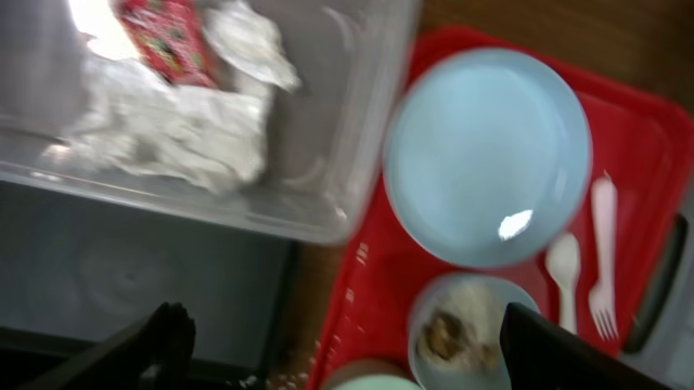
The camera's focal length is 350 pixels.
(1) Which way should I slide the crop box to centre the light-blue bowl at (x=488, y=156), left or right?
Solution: right
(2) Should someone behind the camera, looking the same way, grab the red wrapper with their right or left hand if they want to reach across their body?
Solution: right
